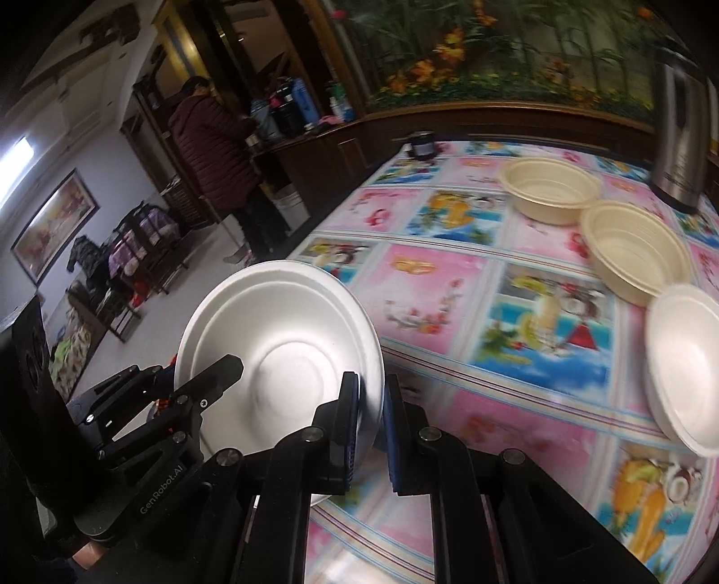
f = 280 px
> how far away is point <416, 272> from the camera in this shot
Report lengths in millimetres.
I'd estimate 306 mm.
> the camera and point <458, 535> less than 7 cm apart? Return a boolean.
true
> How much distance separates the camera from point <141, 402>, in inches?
Looks like 5.3 in.
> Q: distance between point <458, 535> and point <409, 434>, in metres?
Roughly 0.041 m.
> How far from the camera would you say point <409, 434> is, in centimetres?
Depth: 8.2 cm.
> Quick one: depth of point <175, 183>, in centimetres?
The depth is 294.9 cm.
